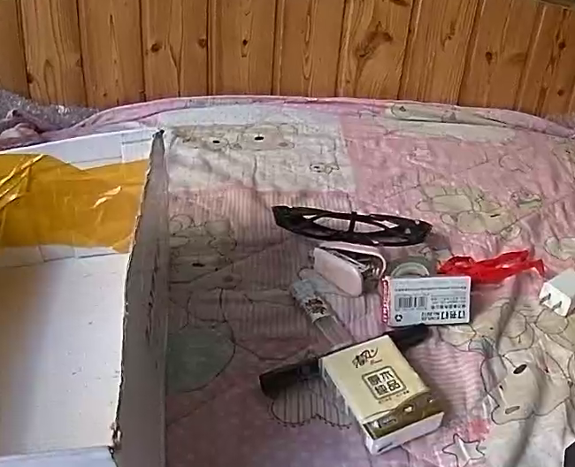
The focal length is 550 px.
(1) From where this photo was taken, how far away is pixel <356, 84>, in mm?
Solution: The estimated depth of pixel <356, 84> from the camera is 778 mm.
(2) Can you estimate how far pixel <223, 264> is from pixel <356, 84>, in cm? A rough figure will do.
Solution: The distance separating pixel <356, 84> and pixel <223, 264> is roughly 41 cm.
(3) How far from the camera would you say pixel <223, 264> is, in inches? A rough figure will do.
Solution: The camera is separated from pixel <223, 264> by 19 in.
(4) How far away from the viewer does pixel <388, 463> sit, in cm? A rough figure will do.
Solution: Pixel <388, 463> appears at a camera distance of 32 cm.
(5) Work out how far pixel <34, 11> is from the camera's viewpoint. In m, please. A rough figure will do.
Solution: Looking through the camera, pixel <34, 11> is about 0.68 m away.
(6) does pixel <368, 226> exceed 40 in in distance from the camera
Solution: no
